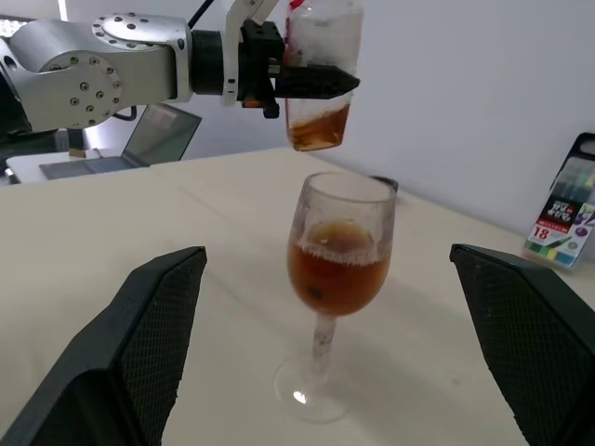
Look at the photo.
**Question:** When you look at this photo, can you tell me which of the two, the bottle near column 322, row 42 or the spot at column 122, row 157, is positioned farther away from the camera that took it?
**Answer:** spot at column 122, row 157

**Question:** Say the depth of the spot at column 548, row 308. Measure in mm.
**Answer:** 66

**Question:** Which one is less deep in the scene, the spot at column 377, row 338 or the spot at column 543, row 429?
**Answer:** spot at column 543, row 429

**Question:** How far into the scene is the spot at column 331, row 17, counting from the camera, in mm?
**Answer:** 271

